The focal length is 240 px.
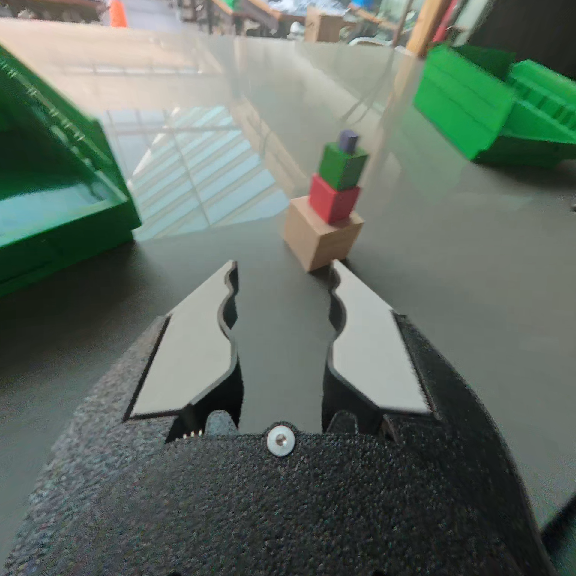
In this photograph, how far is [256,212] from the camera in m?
0.283

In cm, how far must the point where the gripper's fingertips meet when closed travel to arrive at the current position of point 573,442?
25.4

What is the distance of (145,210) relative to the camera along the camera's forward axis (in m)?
0.261

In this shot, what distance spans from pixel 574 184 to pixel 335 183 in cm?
55.4

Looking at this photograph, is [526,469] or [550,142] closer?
[526,469]

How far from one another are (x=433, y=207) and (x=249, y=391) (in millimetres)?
340

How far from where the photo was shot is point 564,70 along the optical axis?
1300mm

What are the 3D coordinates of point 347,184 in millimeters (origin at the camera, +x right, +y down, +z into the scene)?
(46, -81, 188)

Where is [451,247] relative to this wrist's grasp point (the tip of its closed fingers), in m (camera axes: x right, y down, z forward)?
(0.198, -0.034, 0.140)

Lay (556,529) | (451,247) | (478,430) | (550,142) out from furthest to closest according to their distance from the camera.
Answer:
(550,142) > (451,247) > (556,529) > (478,430)

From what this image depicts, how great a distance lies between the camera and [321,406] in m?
0.174

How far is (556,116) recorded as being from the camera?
0.463 meters

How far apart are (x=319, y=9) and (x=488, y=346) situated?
291.5 cm

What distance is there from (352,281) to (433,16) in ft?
9.420

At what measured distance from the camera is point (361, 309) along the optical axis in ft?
0.317

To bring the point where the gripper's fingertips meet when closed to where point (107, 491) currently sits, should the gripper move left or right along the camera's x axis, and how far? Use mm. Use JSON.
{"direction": "left", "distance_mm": 35}

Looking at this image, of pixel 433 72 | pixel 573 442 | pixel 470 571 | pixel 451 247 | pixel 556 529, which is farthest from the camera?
pixel 433 72

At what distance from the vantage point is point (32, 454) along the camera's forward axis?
0.139m

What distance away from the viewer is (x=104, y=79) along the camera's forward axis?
42.7cm

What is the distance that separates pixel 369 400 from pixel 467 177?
1.587 feet

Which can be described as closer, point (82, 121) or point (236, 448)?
point (236, 448)

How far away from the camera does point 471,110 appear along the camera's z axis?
0.421 meters

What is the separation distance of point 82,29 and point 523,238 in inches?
38.41

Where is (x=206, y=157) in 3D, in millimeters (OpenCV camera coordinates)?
(-112, -181, 334)

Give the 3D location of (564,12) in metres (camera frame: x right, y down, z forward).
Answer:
(1.088, -1.086, 0.951)

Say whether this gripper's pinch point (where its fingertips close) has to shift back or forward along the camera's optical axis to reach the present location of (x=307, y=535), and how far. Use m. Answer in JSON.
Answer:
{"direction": "back", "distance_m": 0.113}

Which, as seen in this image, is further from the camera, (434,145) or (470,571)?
(434,145)
